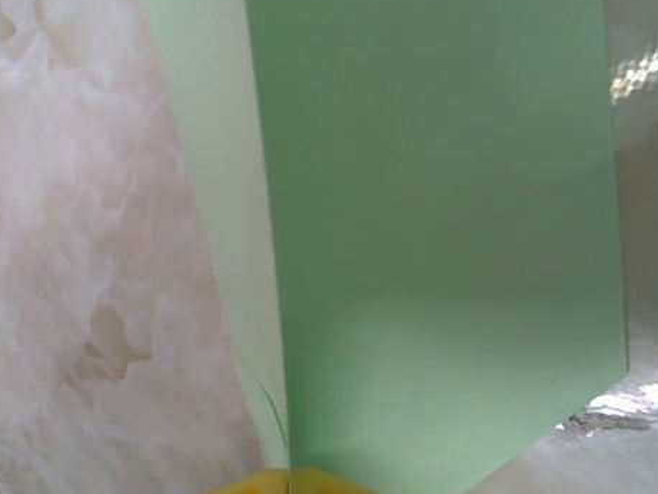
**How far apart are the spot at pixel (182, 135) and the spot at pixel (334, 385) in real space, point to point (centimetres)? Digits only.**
7.4

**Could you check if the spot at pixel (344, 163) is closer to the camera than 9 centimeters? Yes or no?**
no

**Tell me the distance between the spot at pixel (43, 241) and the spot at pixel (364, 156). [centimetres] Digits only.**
14.3

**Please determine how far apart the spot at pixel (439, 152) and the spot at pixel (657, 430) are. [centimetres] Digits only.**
6.2

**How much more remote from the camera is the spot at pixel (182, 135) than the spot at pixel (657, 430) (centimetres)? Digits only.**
4.0

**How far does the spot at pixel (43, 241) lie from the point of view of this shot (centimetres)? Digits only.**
20.1

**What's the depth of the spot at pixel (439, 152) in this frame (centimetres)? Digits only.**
10.5

